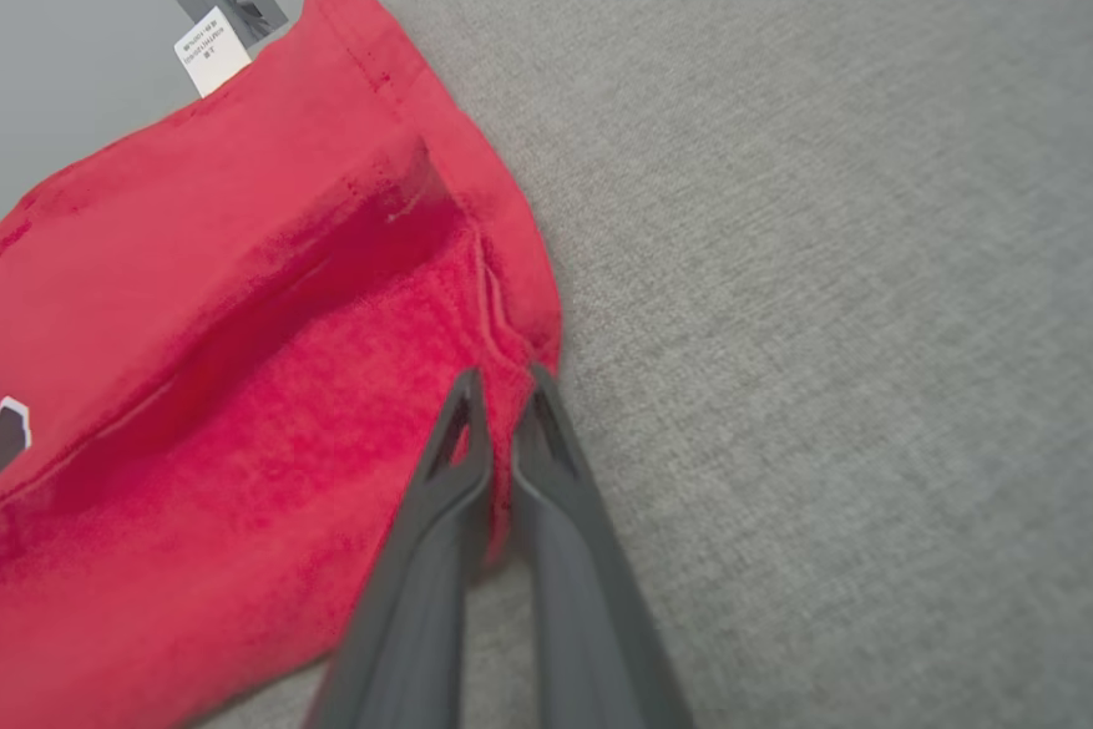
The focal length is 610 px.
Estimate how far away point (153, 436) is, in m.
0.124
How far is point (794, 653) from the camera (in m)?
0.076
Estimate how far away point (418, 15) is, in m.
0.220
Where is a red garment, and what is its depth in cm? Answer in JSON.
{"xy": [175, 359], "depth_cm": 11.9}
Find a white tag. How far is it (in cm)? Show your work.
Pixel: (213, 57)
Opposite edges: (185, 67), (236, 35)
Size in pixels = sqrt((236 - 185)^2 + (67 - 35)^2) = 60 px
True size: about 2.4 cm
Depth = focal length * true size / size in pixels = 610 * 2.4 / 60 = 24.4 cm
